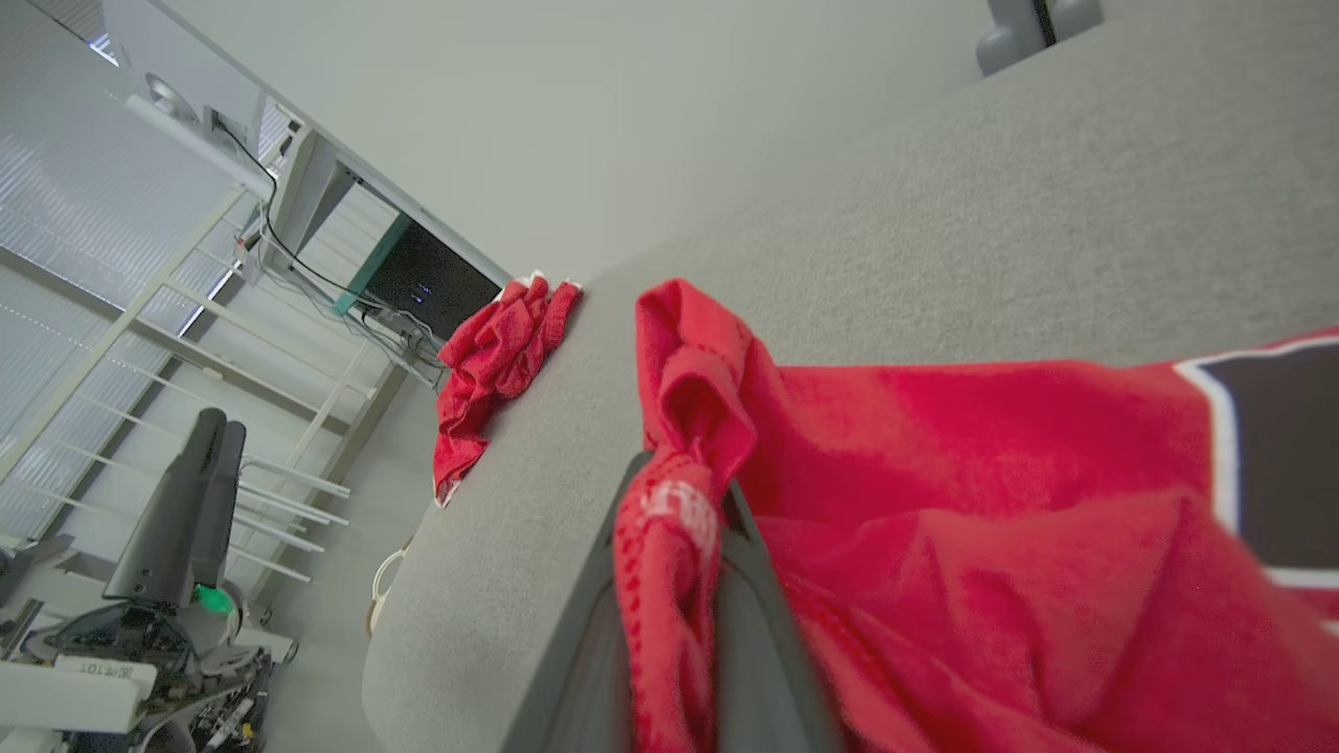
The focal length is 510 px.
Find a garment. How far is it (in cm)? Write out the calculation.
Location: (495, 351)
Opposite edges: (443, 349), (513, 398)
Apparent size = √((513 − 443)² + (398 − 349)²) = 85 px
Real size ≈ 7.7 cm
Depth = focal length × real size / apparent size = 510 × 7.7 / 85 = 46.2 cm
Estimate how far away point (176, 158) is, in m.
2.133
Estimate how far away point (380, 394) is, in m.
2.552
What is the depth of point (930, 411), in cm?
14.5
